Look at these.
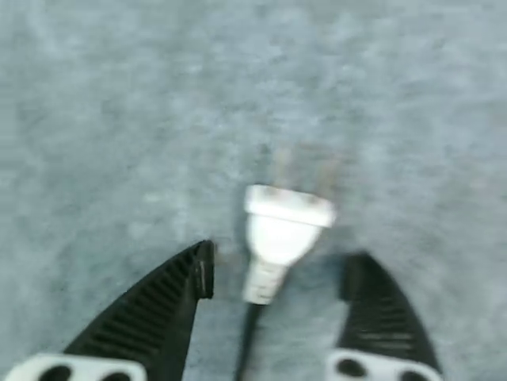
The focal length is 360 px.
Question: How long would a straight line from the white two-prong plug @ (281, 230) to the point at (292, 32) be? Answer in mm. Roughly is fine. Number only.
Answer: 61

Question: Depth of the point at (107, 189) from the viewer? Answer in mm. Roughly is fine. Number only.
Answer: 135

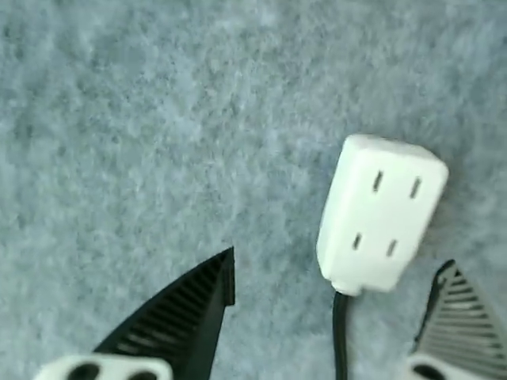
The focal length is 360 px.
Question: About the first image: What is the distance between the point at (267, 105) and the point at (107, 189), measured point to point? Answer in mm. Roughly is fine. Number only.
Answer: 68

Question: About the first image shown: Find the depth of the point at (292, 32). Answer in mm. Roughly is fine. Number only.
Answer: 104

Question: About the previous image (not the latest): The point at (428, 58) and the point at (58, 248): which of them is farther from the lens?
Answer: point at (58, 248)

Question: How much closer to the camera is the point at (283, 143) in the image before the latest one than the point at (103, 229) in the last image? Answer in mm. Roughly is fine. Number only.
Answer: 38

